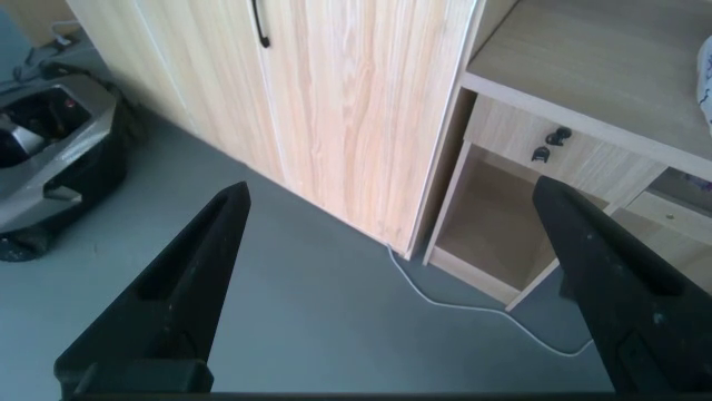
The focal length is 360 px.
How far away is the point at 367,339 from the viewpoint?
0.993 m

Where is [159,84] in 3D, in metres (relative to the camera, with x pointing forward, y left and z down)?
(1.125, 0.601, -0.377)

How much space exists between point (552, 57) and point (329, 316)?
2.615ft

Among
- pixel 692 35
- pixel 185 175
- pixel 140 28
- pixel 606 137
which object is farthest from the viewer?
pixel 185 175

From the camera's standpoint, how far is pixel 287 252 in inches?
44.61

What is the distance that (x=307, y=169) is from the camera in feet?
3.313

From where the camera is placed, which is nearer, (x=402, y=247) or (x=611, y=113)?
(x=611, y=113)

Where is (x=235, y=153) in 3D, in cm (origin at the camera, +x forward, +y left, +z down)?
(116.9, 38.2, -17.1)

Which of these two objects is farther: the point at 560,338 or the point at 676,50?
the point at 560,338

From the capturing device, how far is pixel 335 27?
64.4 cm

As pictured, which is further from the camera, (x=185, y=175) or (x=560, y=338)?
(x=185, y=175)

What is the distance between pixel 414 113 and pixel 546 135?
0.745 feet

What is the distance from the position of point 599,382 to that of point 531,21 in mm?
899

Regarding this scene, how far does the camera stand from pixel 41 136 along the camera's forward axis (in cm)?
108.0

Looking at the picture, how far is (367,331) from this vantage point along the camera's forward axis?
3.298 ft

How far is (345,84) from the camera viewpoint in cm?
72.2

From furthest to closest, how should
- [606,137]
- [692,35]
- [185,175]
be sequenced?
[185,175], [692,35], [606,137]

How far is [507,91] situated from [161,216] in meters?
1.057

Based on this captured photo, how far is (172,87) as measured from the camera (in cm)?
108.9

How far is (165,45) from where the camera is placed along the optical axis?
0.960 metres

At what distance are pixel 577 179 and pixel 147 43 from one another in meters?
1.094

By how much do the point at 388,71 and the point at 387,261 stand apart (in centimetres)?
62.8

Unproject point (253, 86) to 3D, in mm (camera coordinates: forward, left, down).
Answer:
(881, 246, -289)
